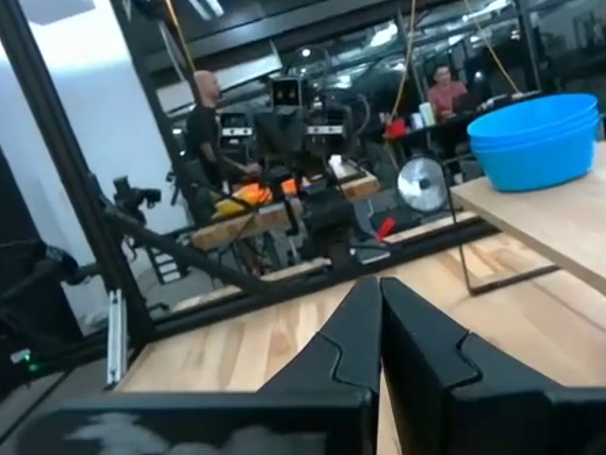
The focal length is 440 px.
| point (495, 74) vs point (516, 363) nearer | point (516, 363) |
| distance from camera to point (431, 91) | 388 centimeters |
| camera-to-point (413, 15) distance | 376 centimeters |
| deeper of point (550, 42) and point (49, 153) | point (550, 42) |
| 3D dist point (413, 15) to point (431, 91) | 67 centimeters |
| depth to point (357, 352) | 7 centimeters |
